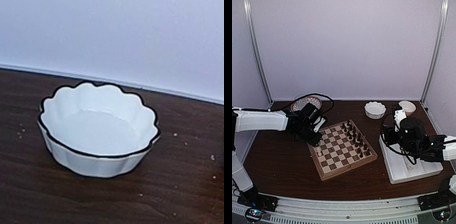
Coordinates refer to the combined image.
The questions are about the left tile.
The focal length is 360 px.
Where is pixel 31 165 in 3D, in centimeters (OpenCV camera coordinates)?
(-9.0, 6.0, 39.8)

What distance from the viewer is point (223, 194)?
1.353ft

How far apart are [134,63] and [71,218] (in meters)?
0.306

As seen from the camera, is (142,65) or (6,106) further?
(142,65)

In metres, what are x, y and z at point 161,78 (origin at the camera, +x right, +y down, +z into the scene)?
(0.081, -0.054, 0.594)

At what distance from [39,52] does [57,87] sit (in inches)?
3.29

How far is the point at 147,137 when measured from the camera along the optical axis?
427mm

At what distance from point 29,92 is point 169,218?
26.8 cm

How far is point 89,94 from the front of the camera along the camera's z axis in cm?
46.9

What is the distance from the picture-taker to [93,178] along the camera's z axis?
0.399 meters

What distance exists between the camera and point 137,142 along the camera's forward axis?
0.440 m

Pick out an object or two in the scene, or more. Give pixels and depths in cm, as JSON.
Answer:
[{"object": "white scalloped bowl", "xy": [96, 125], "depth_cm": 45.8}]

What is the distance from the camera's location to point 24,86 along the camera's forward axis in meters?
0.526

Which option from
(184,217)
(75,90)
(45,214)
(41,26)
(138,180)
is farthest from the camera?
(41,26)

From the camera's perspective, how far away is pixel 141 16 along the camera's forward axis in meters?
0.538

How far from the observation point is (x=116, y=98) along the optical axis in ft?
1.542

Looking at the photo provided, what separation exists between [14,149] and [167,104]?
242 mm

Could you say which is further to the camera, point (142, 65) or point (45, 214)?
point (142, 65)
